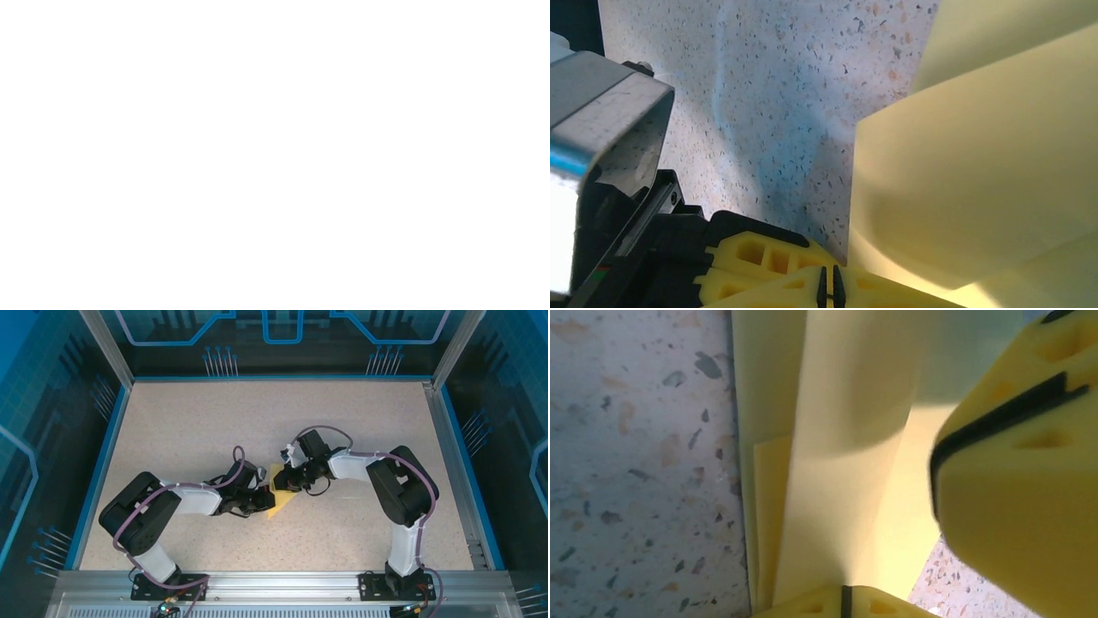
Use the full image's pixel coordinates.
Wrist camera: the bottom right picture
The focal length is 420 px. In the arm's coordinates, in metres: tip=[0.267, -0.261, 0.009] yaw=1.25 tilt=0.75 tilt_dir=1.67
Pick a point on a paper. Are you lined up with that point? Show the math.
Paper: pixel (863, 362)
Spot straight below the gripper: (837, 603)
Offset right in the picture ≈ 0.003 m
Offset up in the picture ≈ 0.055 m
Picture right, in the arm's axes = (cos(yaw), sin(yaw)) = (cos(1.25), sin(1.25)) = (0.315, 0.949)
Picture up, in the arm's axes = (-sin(yaw), cos(yaw)) = (-0.949, 0.315)
Move = offset right · picture right + offset up · picture up = 0.003 · (0.315, 0.949) + 0.055 · (-0.949, 0.315) = (-0.051, 0.020) m
Target = tip + move = (0.267, -0.261) + (-0.051, 0.020) = (0.216, -0.241) m
Length of the move = √((-0.051)² + 0.020²) = 0.055 m
Lined up (within 0.02 m)? 0.055 ≥ 0.02, so no
